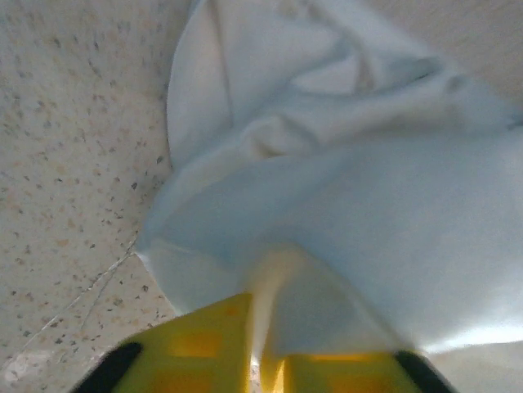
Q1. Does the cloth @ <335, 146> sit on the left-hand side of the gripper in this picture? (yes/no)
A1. No

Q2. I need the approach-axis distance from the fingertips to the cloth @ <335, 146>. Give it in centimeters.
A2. Roughly 12 centimeters

